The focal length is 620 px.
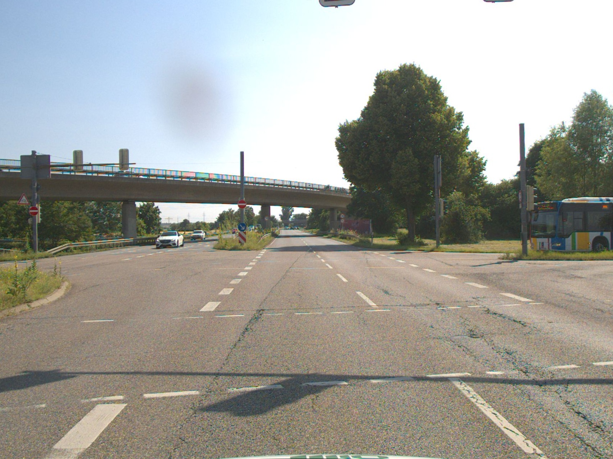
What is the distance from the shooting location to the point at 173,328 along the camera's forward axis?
941cm

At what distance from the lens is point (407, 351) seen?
7.76m

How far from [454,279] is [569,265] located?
8.39m

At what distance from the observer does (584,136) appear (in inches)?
1787

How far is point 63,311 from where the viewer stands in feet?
37.2

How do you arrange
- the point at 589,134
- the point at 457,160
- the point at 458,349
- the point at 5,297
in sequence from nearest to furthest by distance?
1. the point at 458,349
2. the point at 5,297
3. the point at 589,134
4. the point at 457,160

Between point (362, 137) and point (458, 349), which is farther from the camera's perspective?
point (362, 137)

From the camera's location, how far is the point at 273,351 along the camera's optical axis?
25.1 ft

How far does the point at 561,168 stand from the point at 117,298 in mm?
40405

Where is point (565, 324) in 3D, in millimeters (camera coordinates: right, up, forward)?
(4125, -1455, 9871)

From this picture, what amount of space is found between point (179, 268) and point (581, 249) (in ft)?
70.8

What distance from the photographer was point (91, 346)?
798 centimetres

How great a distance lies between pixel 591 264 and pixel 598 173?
23120mm

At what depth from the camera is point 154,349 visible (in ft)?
25.9

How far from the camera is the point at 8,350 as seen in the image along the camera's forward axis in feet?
25.5

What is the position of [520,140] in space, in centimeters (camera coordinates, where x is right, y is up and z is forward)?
(1061, 419, 3071)

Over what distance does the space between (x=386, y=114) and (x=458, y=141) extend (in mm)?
6380

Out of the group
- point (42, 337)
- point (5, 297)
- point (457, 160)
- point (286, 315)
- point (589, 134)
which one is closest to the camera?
point (42, 337)

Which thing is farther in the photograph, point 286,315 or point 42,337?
point 286,315

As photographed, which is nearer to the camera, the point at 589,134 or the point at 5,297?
the point at 5,297

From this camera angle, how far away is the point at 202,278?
62.1 ft

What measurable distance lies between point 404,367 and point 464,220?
59.3 meters

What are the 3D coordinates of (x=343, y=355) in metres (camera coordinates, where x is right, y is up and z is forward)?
(0.44, -1.46, 7.49)
